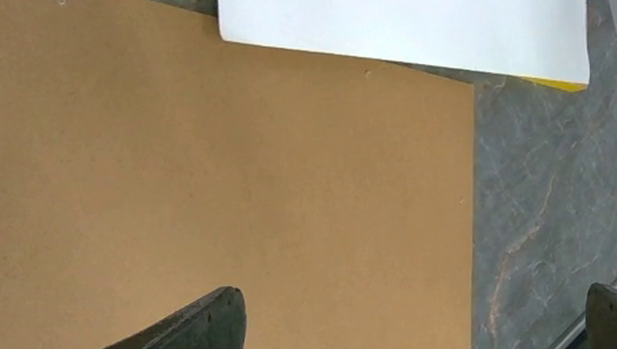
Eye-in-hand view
Query: Please report the distance between the lens and the surface at (503, 131). Use meters. Digits only.
Result: 0.530
Query: Depth reading at the surface at (131, 217) (meters)? Digits only.
Result: 0.351
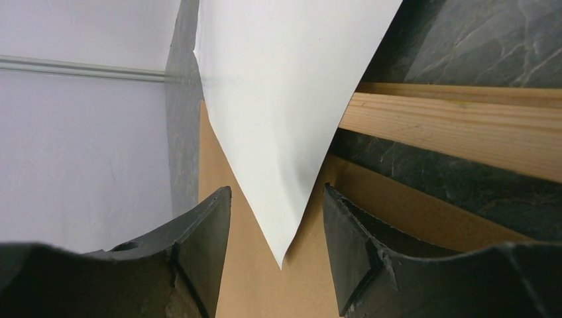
Query: Please report the distance between the lens and the surface at (460, 193). Use meters. Digits only.
Result: 0.096
Query: Depth reading at the surface at (466, 250) (meters)? Digits only.
Result: 0.092
